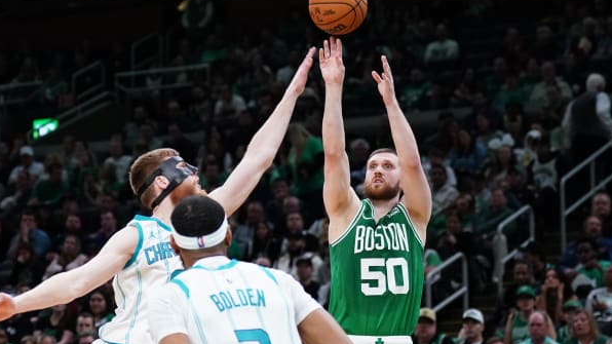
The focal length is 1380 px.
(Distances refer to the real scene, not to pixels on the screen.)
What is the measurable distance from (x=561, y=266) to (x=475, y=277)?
4.03ft

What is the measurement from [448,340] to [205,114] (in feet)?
32.9

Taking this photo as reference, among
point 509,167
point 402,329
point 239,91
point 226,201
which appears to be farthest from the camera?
point 239,91

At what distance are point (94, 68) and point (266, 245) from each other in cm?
1184

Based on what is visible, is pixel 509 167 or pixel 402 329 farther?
pixel 509 167

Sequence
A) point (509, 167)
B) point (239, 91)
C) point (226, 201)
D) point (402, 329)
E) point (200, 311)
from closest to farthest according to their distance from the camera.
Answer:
point (200, 311)
point (226, 201)
point (402, 329)
point (509, 167)
point (239, 91)

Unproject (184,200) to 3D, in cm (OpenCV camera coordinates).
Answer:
(-49, 12, 554)

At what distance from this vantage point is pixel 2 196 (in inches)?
886

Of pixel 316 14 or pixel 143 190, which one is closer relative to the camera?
pixel 143 190

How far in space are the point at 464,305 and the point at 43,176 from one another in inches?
331

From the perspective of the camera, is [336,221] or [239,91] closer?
[336,221]

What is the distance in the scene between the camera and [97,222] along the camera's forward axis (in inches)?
795

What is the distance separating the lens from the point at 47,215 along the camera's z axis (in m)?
20.4

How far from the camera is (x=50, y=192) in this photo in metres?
21.6

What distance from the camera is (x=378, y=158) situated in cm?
885

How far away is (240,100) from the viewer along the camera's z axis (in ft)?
75.6

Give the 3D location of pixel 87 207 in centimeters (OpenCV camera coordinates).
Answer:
(-331, 54, 2086)

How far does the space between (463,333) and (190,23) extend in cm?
1383

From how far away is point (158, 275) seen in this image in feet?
24.4

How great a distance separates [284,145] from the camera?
64.8 feet

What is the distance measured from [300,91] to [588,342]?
7.04m

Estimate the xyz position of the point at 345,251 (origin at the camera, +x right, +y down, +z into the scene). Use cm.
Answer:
(25, 50, 880)

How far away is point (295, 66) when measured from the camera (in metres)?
23.5
